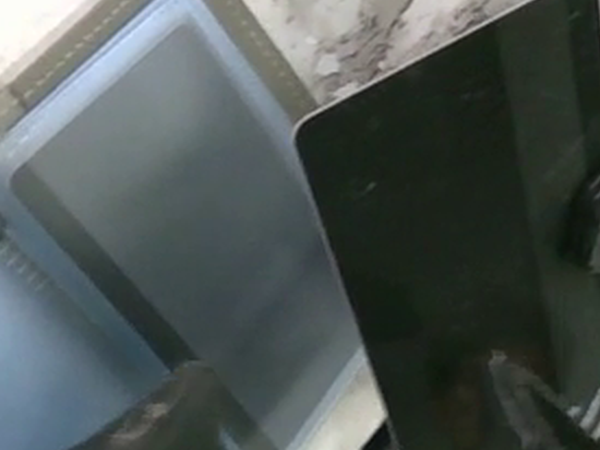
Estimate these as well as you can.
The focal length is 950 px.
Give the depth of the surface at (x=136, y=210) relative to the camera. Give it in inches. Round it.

The camera sees the surface at (x=136, y=210) at a depth of 8 in.

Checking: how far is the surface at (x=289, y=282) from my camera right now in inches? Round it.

As far as I can tell, the surface at (x=289, y=282) is 9 in from the camera.

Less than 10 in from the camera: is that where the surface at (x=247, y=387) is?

Yes.

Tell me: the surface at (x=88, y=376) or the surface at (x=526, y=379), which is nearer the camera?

When the surface at (x=88, y=376) and the surface at (x=526, y=379) are compared by distance to the camera, the closer is the surface at (x=526, y=379).

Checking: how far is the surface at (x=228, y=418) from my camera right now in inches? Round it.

The depth at the surface at (x=228, y=418) is 8 in.

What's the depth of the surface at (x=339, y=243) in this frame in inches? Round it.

The surface at (x=339, y=243) has a depth from the camera of 5 in.

